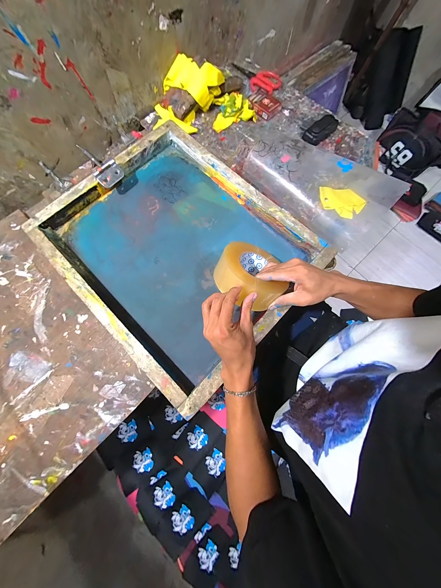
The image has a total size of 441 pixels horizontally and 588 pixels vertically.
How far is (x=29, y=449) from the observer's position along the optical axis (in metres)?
0.372

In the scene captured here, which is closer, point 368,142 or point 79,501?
point 368,142

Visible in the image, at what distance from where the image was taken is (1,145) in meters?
0.433

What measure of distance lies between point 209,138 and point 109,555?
134.1 centimetres

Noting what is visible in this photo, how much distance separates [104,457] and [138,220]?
1034 millimetres

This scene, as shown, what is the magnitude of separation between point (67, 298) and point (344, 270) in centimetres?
123.0

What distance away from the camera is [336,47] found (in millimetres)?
753

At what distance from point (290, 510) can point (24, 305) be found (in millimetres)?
608

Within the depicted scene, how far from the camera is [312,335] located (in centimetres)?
46.1

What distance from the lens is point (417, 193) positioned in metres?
1.133

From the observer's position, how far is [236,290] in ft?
1.017

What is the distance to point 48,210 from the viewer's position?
17.98 inches

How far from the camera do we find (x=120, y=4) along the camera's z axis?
1.318 feet

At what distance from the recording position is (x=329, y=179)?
20.36 inches

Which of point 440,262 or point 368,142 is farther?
point 440,262

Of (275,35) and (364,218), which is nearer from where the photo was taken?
(275,35)

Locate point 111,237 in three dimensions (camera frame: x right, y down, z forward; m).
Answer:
(-0.262, -0.135, 0.474)

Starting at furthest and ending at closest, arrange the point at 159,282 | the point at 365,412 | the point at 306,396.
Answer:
the point at 159,282, the point at 306,396, the point at 365,412

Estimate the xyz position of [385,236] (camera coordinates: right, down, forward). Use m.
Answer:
(0.962, -0.337, 1.147)

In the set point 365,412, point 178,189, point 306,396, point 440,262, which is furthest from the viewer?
point 440,262

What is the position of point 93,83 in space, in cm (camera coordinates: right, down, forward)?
(-29.7, -49.4, 46.1)

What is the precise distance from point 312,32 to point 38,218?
3.743 feet

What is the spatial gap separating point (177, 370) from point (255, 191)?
17.36 inches
